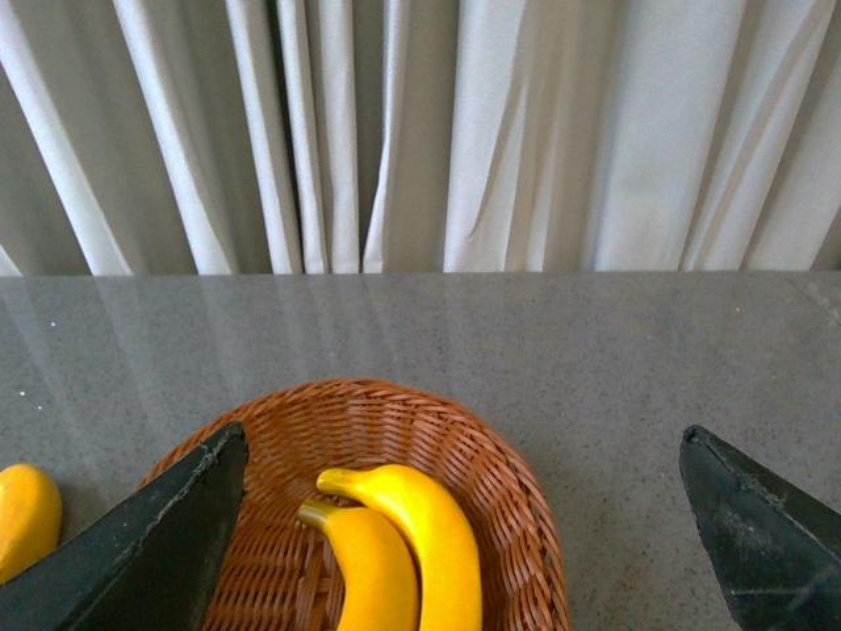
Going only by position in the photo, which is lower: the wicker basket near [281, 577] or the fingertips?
the wicker basket near [281, 577]

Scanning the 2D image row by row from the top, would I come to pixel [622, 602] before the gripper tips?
no

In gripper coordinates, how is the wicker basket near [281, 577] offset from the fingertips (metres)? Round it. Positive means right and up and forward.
[-0.09, -0.22, +0.12]

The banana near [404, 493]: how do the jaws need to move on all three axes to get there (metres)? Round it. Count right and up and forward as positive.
[-0.02, -0.18, +0.15]

